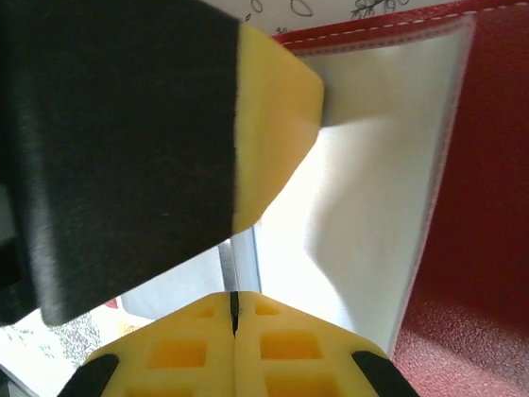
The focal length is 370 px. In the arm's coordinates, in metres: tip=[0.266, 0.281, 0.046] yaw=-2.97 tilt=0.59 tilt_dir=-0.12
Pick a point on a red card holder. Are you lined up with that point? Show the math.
Red card holder: pixel (463, 342)
Going straight down, the gripper lands at: (286, 256)
Offset right in the picture ~ 0.052 m
Offset up in the picture ~ -0.013 m
Picture right, in the arm's axes = (cos(yaw), sin(yaw)) = (cos(-2.97), sin(-2.97)) = (-0.985, -0.171)
Picture up, in the arm's axes = (-sin(yaw), cos(yaw)) = (0.171, -0.985)
Move = offset right * picture right + offset up * picture up = 0.052 * (-0.985, -0.171) + (-0.013) * (0.171, -0.985) = (-0.053, 0.004) m
New position = tip + move = (0.266, 0.281) + (-0.053, 0.004) = (0.213, 0.285) m
Length of the move = sqrt((-0.053)**2 + 0.004**2) = 0.053 m
Lined up (within 0.02 m)? 0.053 >= 0.02, so no
